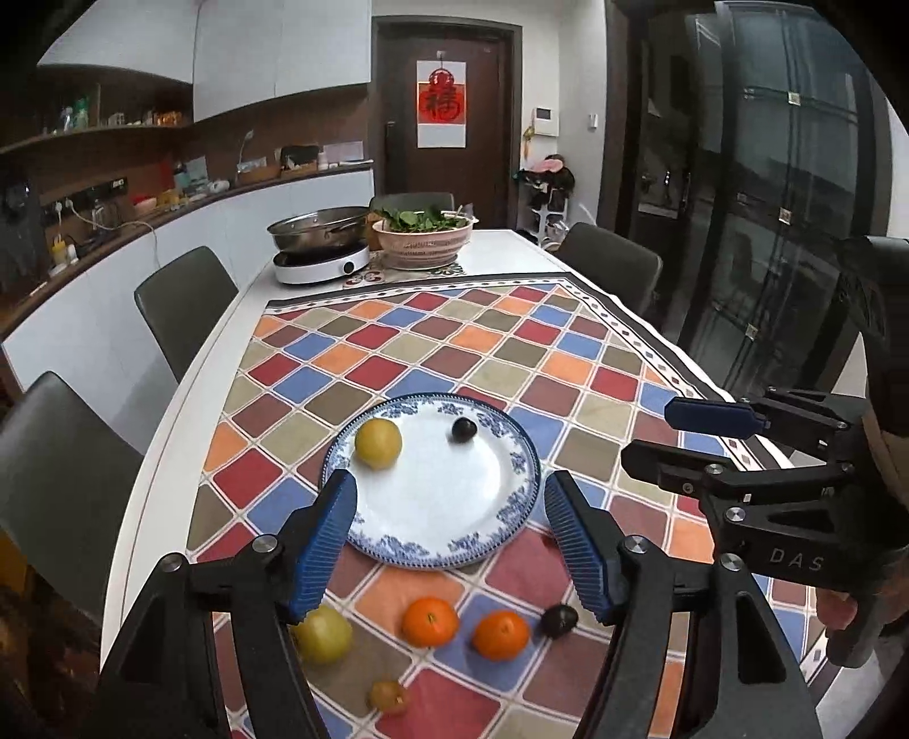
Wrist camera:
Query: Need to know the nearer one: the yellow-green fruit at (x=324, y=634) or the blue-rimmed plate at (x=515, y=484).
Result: The yellow-green fruit
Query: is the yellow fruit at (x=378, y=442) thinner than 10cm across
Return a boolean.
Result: True
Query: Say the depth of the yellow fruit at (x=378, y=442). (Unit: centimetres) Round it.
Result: About 32cm
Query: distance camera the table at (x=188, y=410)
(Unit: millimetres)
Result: About 408mm
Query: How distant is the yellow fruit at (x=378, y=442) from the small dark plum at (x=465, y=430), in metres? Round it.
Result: About 0.09m
